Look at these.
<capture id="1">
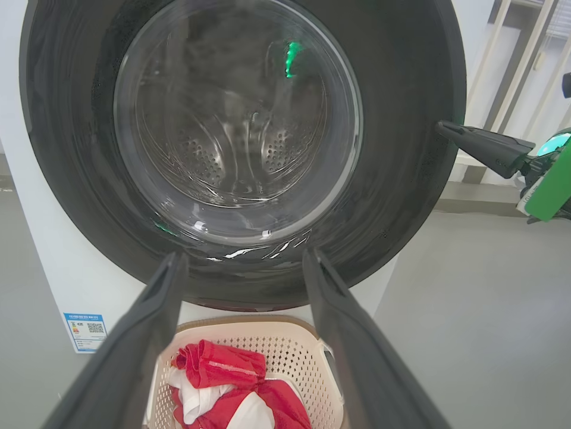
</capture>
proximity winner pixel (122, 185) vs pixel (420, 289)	Pixel (122, 185)
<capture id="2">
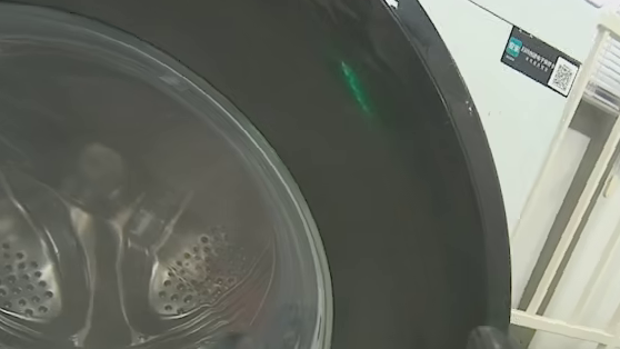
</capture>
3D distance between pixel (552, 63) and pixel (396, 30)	0.20 metres
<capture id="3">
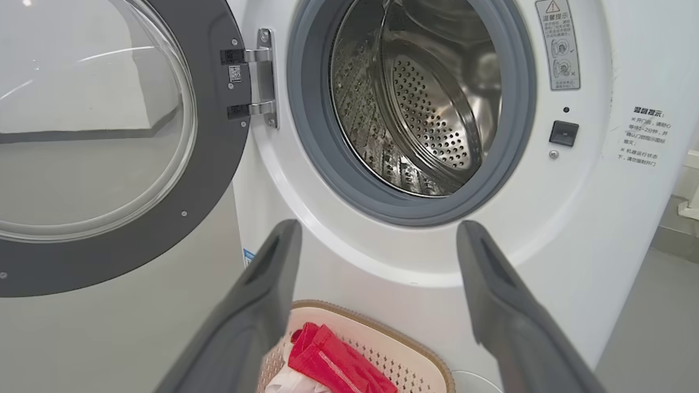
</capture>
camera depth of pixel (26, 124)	0.41 metres
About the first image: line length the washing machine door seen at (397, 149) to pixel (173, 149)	0.30 metres
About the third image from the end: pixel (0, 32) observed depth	0.28 metres
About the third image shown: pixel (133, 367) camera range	0.70 metres
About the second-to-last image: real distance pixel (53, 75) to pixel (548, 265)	1.74 metres
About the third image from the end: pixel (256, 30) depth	0.34 metres
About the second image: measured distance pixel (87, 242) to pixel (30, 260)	0.04 metres
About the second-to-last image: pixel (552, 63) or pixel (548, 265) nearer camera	Pixel (552, 63)
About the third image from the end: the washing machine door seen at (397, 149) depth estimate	0.38 metres
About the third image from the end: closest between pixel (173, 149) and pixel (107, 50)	Pixel (107, 50)
